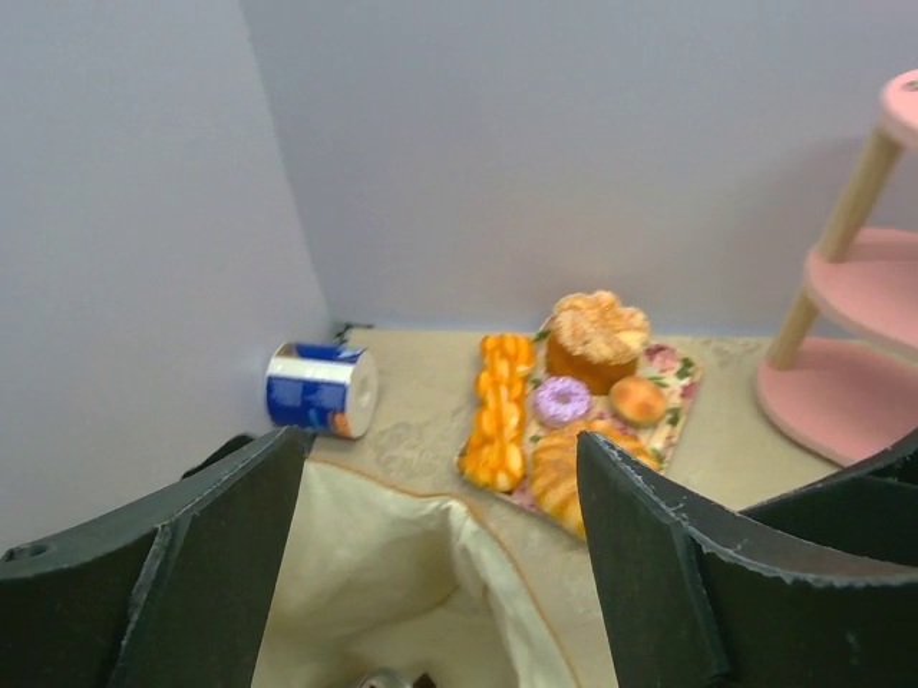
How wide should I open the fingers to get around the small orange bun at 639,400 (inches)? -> 2.6 inches wide.
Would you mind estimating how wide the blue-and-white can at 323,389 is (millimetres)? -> Something like 138 millimetres.
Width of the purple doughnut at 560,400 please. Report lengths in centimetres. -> About 6.9 centimetres, judging by the image.
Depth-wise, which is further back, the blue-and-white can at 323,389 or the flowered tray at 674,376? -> The more distant is the flowered tray.
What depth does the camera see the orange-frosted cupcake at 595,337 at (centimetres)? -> About 65.6 centimetres from the camera.
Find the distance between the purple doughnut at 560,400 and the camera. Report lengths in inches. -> Approximately 26.1 inches.
